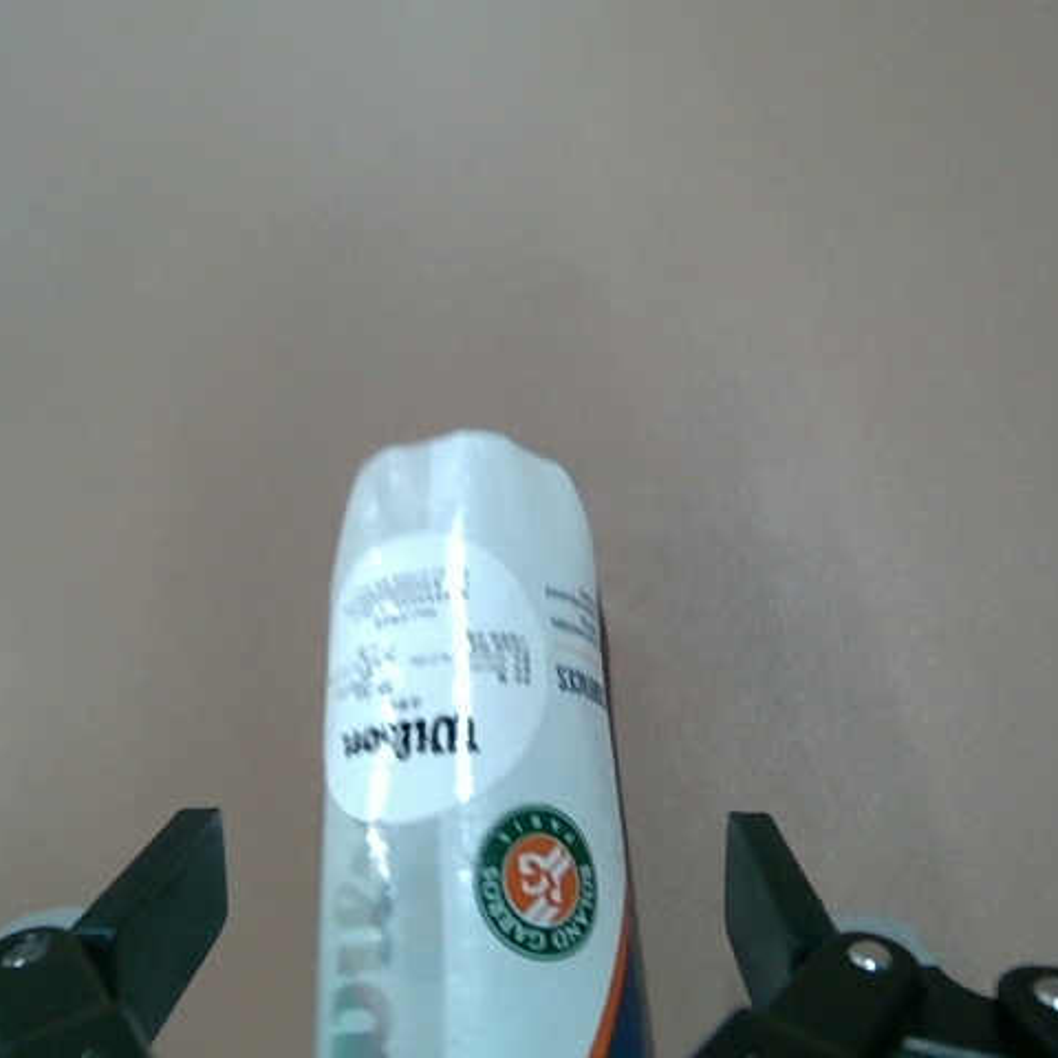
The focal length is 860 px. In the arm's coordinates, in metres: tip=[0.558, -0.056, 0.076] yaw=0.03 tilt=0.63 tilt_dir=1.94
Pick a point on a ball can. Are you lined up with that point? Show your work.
Ball can: pixel (472, 752)
Going straight down, the gripper lands at: (475, 861)
Gap right in the image ≈ 0.006 m
Gap up in the image ≈ 0.017 m
Image right, in the arm's axes = (cos(yaw), sin(yaw)) = (cos(0.03), sin(0.03)) = (1.000, 0.030)
Image up, in the arm's axes = (-sin(yaw), cos(yaw)) = (-0.030, 1.000)
Move = gap right × image right + gap up × image up = 0.006 × (1.000, 0.030) + 0.017 × (-0.030, 1.000) = (0.005, 0.017) m
New position = tip + move = (0.558, -0.056) + (0.005, 0.017) = (0.563, -0.039) m
Distance to move = √(0.005² + 0.017²) = 0.018 m
Lined up (within 0.02 m)? 0.018 < 0.02, so yes
